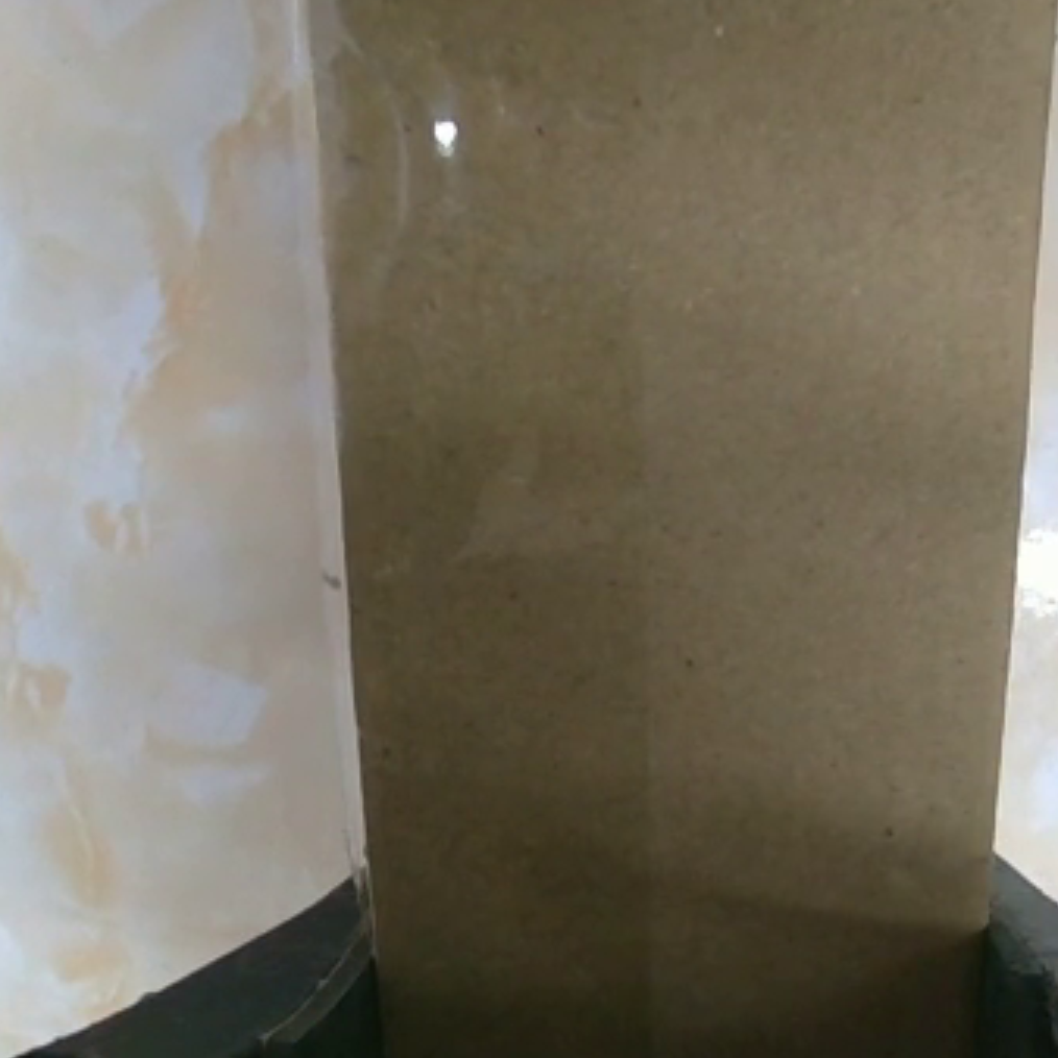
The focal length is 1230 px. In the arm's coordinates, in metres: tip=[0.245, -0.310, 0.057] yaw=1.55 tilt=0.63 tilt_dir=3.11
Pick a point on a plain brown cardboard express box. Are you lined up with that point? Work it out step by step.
Plain brown cardboard express box: pixel (683, 198)
Where the gripper would land, going straight down: (690, 841)
Offset right in the picture: about 0.000 m
Offset up in the picture: about 0.067 m
Picture right, in the arm's axes = (cos(yaw), sin(yaw)) = (cos(1.55), sin(1.55)) = (0.021, 1.000)
Picture up, in the arm's axes = (-sin(yaw), cos(yaw)) = (-1.000, 0.021)
Move = offset right * picture right + offset up * picture up = 0.000 * (0.021, 1.000) + 0.067 * (-1.000, 0.021) = (-0.067, 0.001) m
New position = tip + move = (0.245, -0.310) + (-0.067, 0.001) = (0.178, -0.309) m
Length of the move = sqrt((-0.067)^2 + 0.001^2) = 0.067 m
Lined up (within 0.02 m)? 0.067 >= 0.02, so no
